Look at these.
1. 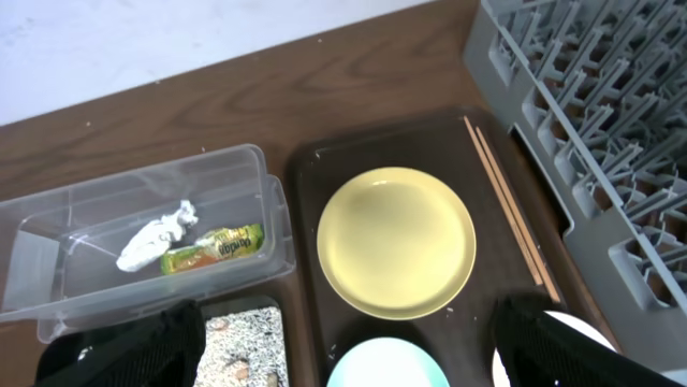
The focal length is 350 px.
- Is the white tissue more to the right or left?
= left
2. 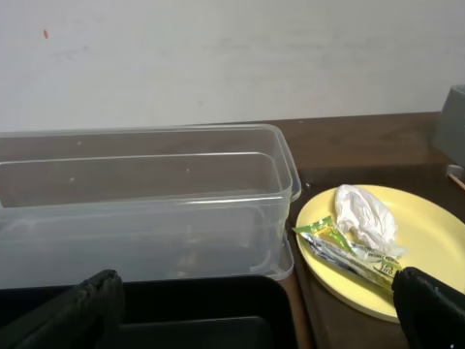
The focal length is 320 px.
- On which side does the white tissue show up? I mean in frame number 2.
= right
